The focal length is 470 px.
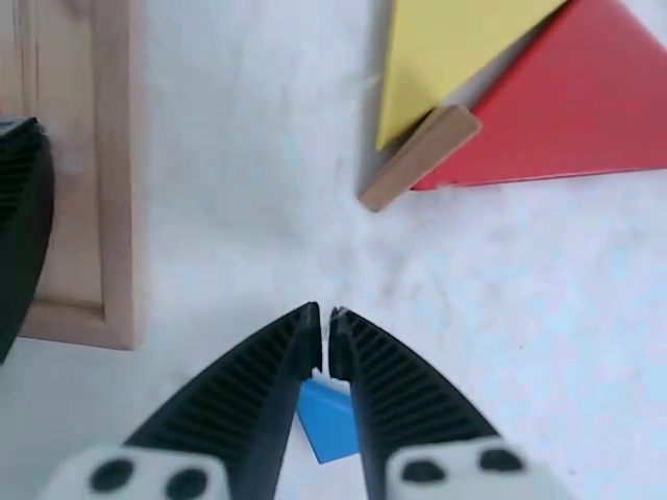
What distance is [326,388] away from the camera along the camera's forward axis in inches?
6.44

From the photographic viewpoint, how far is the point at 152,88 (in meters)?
0.140

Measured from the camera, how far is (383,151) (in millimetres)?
142

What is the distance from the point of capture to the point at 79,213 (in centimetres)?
15.2

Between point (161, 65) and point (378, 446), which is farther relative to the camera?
point (161, 65)

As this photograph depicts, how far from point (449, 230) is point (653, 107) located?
63 mm

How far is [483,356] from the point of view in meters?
0.163

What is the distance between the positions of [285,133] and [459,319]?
83 millimetres

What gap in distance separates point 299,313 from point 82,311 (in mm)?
85

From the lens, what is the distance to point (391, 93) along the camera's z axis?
13.0cm

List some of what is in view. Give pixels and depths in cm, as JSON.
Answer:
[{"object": "red triangle", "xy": [572, 116], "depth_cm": 12.9}, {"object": "tray", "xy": [114, 208], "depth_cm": 15.1}, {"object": "yellow triangle", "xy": [460, 51], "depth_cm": 12.5}]

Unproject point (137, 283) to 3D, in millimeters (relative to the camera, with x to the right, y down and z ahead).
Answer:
(-64, 14, 159)

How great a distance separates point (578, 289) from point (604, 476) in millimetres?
79

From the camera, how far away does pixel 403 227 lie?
0.149 m

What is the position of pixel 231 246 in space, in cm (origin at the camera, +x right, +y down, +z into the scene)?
(-3.1, 0.1, 15.4)

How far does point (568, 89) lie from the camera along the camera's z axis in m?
0.127

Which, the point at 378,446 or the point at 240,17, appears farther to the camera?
the point at 240,17

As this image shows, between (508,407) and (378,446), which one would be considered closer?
(378,446)
